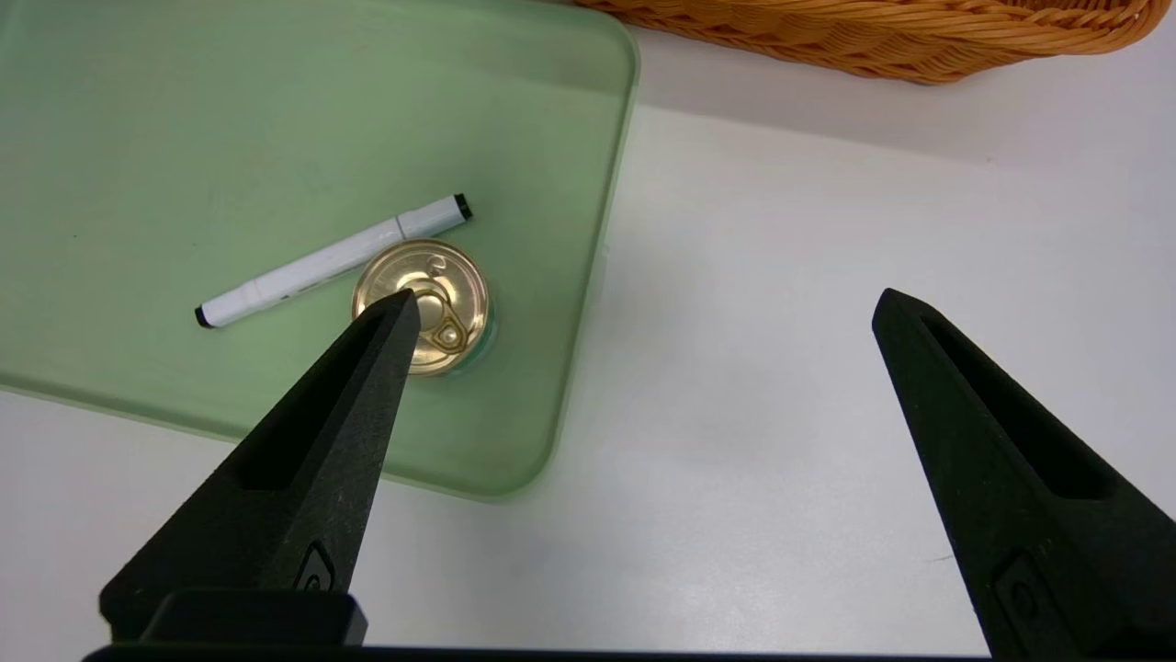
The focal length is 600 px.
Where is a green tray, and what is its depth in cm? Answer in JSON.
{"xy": [226, 127], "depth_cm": 33.9}
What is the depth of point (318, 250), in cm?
31.2
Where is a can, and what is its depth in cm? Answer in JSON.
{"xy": [423, 265], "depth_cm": 28.5}
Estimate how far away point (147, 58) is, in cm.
34.8
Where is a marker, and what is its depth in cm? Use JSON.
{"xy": [312, 269], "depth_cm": 30.8}
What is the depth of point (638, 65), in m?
0.330
